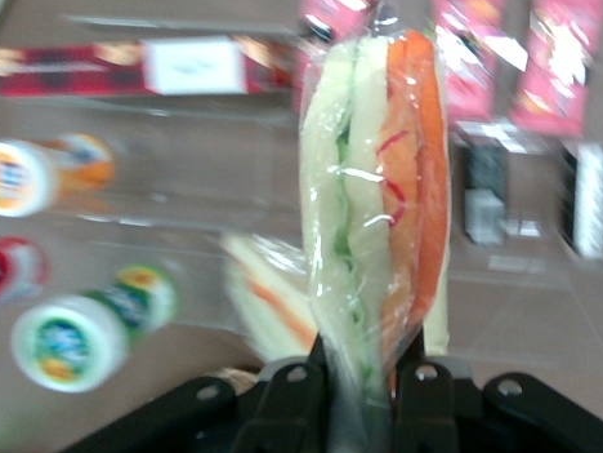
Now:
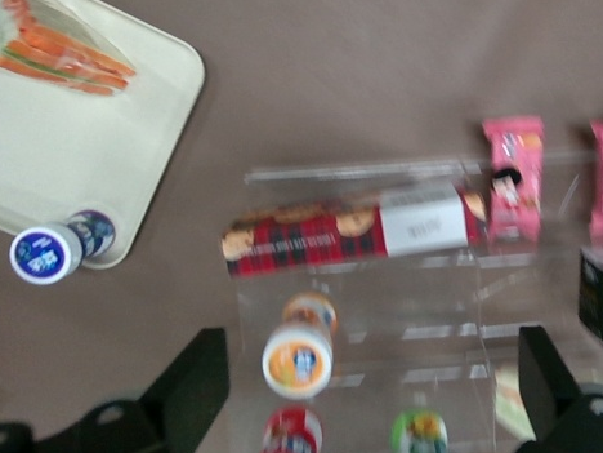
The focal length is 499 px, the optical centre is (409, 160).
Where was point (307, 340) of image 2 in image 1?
[18, 155]
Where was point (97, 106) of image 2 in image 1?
out of view
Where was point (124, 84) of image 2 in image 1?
out of view
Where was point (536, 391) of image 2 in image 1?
on the gripper
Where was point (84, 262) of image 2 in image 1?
out of view
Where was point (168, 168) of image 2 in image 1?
[9, 4]
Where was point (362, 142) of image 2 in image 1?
out of view
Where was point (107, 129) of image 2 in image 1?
out of view
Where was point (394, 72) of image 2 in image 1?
out of view
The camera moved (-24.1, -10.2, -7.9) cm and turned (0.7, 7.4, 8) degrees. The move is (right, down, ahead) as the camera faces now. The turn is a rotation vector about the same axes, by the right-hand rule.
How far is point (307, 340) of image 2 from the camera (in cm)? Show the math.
Same point in image 1: (18, 155)
Lens distortion: small
With the camera's turn undone = (18, 155) rotated by (-0.7, -7.4, -8) degrees = (-94, 227)
Shift in x = -94 − 307 = -401 px
Pixels from centre = -94 − 409 = -503 px
Depth = (focal length × move right − pixels from centre × move ahead) / shift = (499 × (-24.1) − (-503) × (-7.9)) / (-401) = (-12025.9 − 3973.7) / (-401) = -15999.6 / (-401) = 39.9 cm
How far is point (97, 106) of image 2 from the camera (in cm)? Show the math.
Same point in image 1: out of view, so can't triangulate
Depth ≈ 52.6 cm
